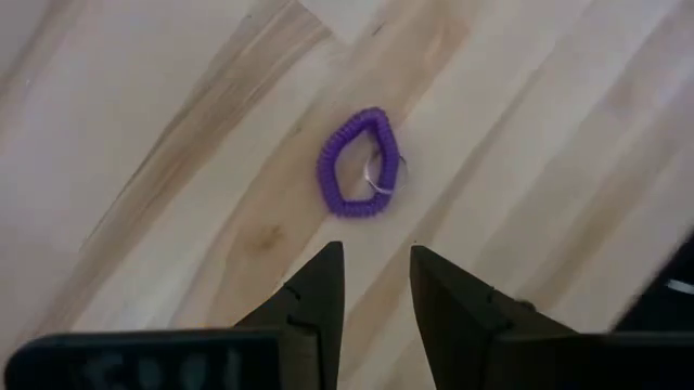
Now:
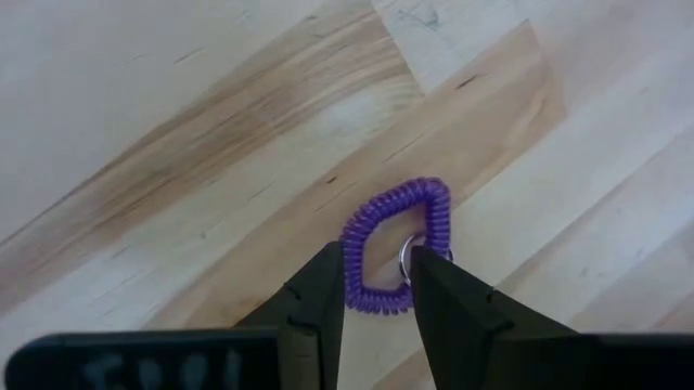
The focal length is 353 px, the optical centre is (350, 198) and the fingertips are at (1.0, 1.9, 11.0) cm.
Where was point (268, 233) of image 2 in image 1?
[265, 179]
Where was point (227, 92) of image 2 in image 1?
[207, 87]
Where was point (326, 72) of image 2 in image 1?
[271, 52]
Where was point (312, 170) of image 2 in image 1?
[283, 125]
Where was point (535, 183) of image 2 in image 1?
[457, 94]
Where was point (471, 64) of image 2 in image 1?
[378, 12]
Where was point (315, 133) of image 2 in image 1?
[276, 99]
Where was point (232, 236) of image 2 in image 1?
[241, 187]
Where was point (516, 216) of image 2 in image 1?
[448, 123]
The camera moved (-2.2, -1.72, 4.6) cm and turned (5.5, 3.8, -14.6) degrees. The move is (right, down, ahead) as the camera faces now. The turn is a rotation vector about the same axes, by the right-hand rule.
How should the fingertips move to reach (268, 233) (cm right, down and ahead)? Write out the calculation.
Same point in image 1: (265, 179)
Lens distortion: small
Without the rotation = (265, 179) rotated by (-5.5, -3.8, 14.6) degrees = (244, 188)
Shift in y = 188 − 233 = -45 px
Pixels from centre = 188 − 198 = -10 px
Depth = (focal length × move down − pixels from centre × move ahead) ÷ shift = (353 × (-1.72) − (-10) × 4.6) ÷ (-45) = (-607.16 − (-46)) ÷ (-45) = -561.16 ÷ (-45) = 12.5 cm
Right of the camera = (x − centre x) × depth ÷ focal length = (268 − 350) × 12.5 ÷ 353 = -2.9 cm
Down from the camera = (y − centre y) × depth ÷ focal length = (233 − 198) × 12.5 ÷ 353 = 1.2 cm
From the fingertips = (right, down, depth) − fingertips = (-2.9, 1.2, 12.5) − (1.0, 1.9, 11.0) = (-3.9, -0.7, 1.5) cm
Between the fingers? no
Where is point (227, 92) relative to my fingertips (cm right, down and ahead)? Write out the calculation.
Same point in image 1: (207, 87)
Lens distortion: small
Without the rotation = (207, 87) rotated by (-5.5, -3.8, 14.6) degrees = (213, 86)
Shift in x = 213 − 227 = -14 px
Pixels from centre = 213 − 350 = -137 px
Depth = (focal length × move right − pixels from centre × move ahead) ÷ shift = (353 × (-2.2) − (-137) × 4.6) ÷ (-14) = (-776.6 − (-630.2)) ÷ (-14) = -146.4 ÷ (-14) = 10.5 cm
Right of the camera = (x − centre x) × depth ÷ focal length = (227 − 350) × 10.5 ÷ 353 = -3.7 cm
Down from the camera = (y − centre y) × depth ÷ focal length = (92 − 198) × 10.5 ÷ 353 = -3.2 cm
From the fingertips = (right, down, depth) − fingertips = (-3.7, -3.2, 10.5) − (1.0, 1.9, 11.0) = (-4.7, -5.1, -0.5) cm
Between the fingers? no
